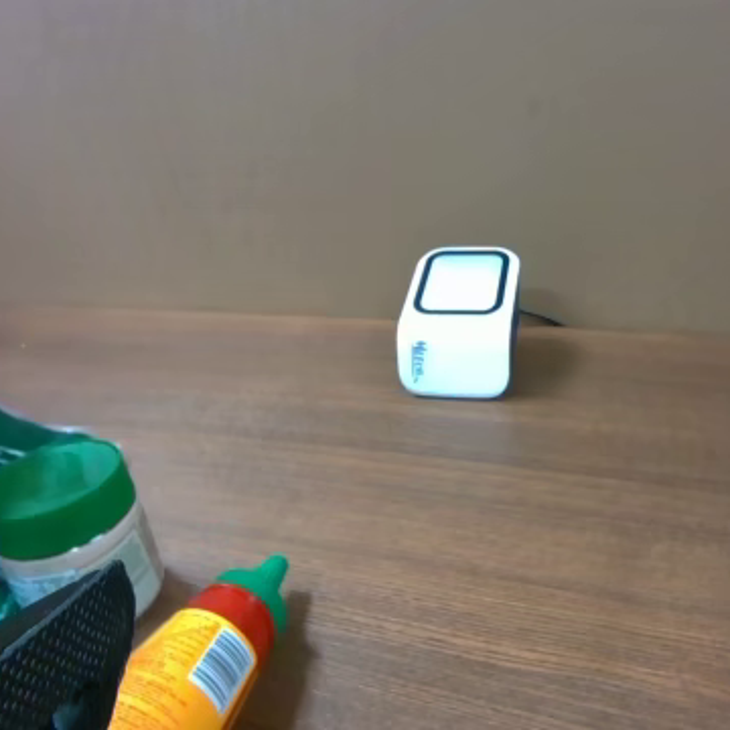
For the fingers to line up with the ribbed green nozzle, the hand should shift 4 in left.
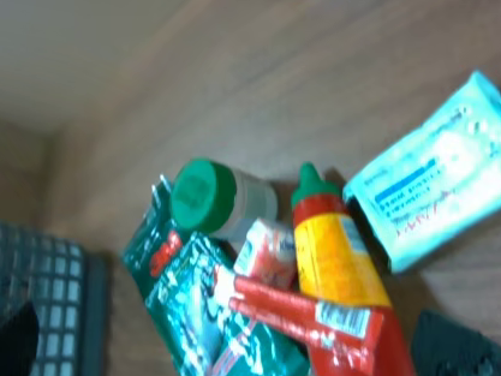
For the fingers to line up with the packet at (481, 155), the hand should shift 6 in right.
